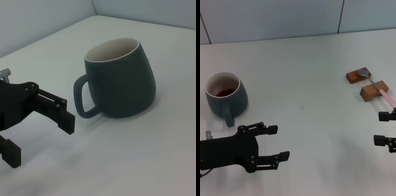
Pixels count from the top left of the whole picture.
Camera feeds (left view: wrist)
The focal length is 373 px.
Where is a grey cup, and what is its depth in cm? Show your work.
Position in the image: (120, 77)
Endpoints: (113, 40), (115, 117)
Apparent size = √((115 - 113)² + (117 - 40)²) = 77 px
Physical size ≈ 10.9 cm
Distance from the camera = focal length · physical size / apparent size = 373 · 10.9 / 77 = 52.8 cm
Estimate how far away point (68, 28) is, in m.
0.981
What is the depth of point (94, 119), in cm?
52.6
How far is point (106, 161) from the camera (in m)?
0.434
